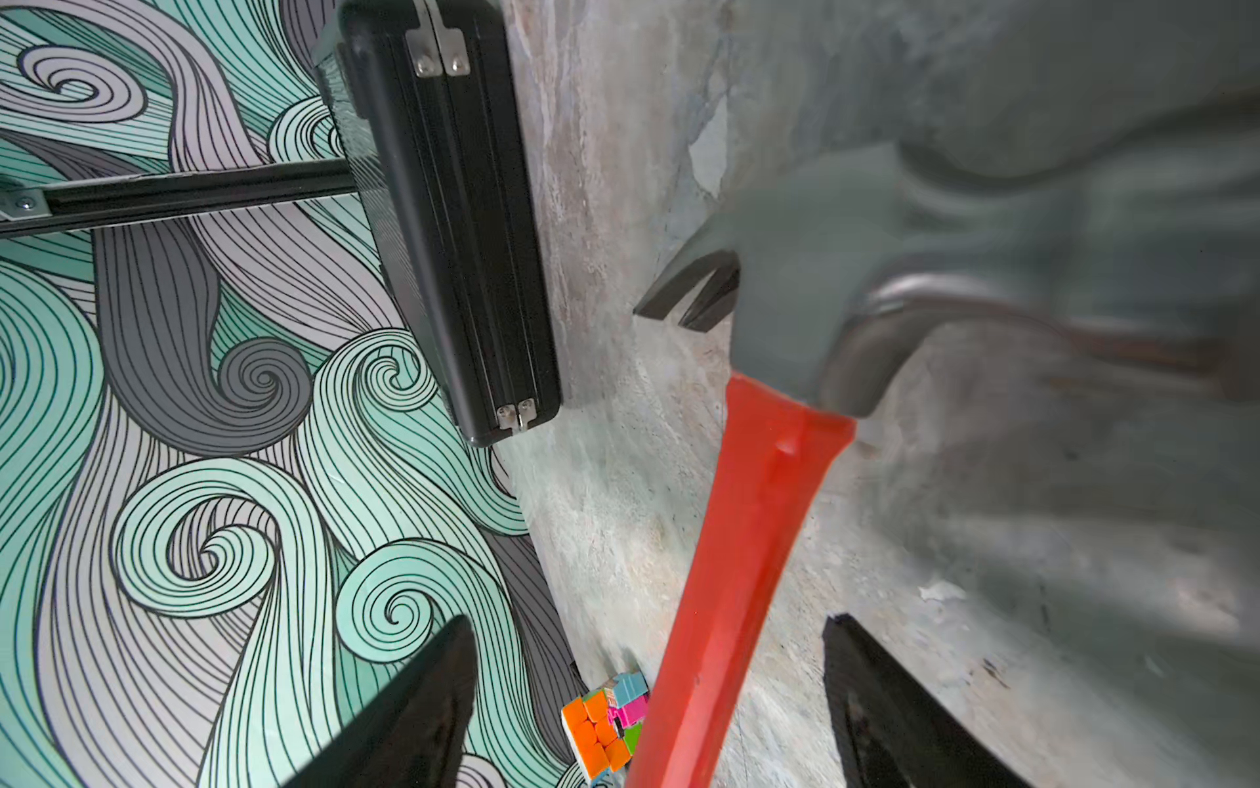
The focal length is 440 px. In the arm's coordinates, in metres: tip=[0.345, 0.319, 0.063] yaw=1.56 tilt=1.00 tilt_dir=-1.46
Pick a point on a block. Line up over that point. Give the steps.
Block: pixel (619, 748)
Going straight down, the gripper lands at: (814, 528)
Gap right in the picture ≈ -0.097 m
Gap up in the picture ≈ -0.322 m
Picture right, in the arm's axes = (cos(yaw), sin(yaw)) = (cos(1.56), sin(1.56)) = (0.011, 1.000)
Picture up, in the arm's axes = (-sin(yaw), cos(yaw)) = (-1.000, 0.011)
Move = gap right × picture right + gap up × picture up = -0.097 × (0.011, 1.000) + (-0.322) × (-1.000, 0.011) = (0.321, -0.101) m
New position = tip + move = (0.345, 0.319) + (0.321, -0.101) = (0.666, 0.218) m
Length of the move = √(0.321² + (-0.101)²) = 0.337 m
Lined up before moving (within 0.02 m)? 0.337 ≥ 0.02, so no
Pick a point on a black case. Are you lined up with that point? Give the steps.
Black case: pixel (430, 132)
Going straight down, the gripper lands at: (814, 528)
Gap right in the picture ≈ -0.181 m
Gap up in the picture ≈ 0.079 m
Picture right, in the arm's axes = (cos(yaw), sin(yaw)) = (cos(1.56), sin(1.56)) = (0.011, 1.000)
Picture up, in the arm's axes = (-sin(yaw), cos(yaw)) = (-1.000, 0.011)
Move = gap right × picture right + gap up × picture up = -0.181 × (0.011, 1.000) + 0.079 × (-1.000, 0.011) = (-0.081, -0.180) m
New position = tip + move = (0.345, 0.319) + (-0.081, -0.180) = (0.264, 0.139) m
Length of the move = √((-0.081)² + (-0.180)²) = 0.197 m
Lined up (within 0.02 m)? 0.197 ≥ 0.02, so no
